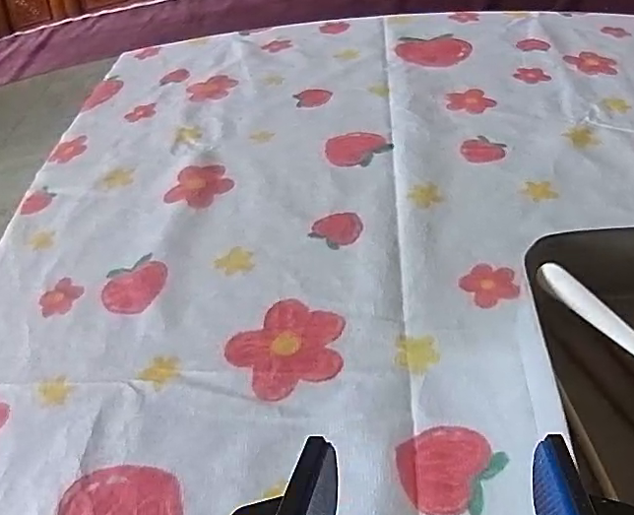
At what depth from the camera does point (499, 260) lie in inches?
14.31

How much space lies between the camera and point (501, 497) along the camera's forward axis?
253mm

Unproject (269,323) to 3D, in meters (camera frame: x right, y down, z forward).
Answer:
(-0.028, 0.038, 0.356)

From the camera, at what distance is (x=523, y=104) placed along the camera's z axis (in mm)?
494

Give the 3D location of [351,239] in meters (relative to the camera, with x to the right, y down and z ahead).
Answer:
(0.023, -0.012, 0.397)

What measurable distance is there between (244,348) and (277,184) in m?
0.154

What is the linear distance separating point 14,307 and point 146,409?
0.159m

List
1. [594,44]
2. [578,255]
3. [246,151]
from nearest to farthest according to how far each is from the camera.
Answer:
[578,255], [246,151], [594,44]

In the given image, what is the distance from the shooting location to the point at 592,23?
0.620 m

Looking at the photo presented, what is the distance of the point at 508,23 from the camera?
63.4cm

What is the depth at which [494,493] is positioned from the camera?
255 mm

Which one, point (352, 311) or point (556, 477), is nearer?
point (556, 477)

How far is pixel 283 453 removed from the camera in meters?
0.291

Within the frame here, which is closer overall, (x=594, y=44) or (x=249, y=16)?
(x=594, y=44)

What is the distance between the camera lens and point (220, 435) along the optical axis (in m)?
0.304

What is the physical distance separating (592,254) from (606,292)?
3.5 cm

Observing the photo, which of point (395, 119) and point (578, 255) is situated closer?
point (578, 255)

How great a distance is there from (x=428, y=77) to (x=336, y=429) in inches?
14.71

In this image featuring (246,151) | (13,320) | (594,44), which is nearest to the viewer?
(13,320)

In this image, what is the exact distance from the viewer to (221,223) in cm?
43.3

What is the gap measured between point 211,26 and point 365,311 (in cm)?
86.1

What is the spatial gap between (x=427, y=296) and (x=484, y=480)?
121 millimetres

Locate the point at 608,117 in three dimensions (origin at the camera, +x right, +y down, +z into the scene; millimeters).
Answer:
(245, -125, 466)
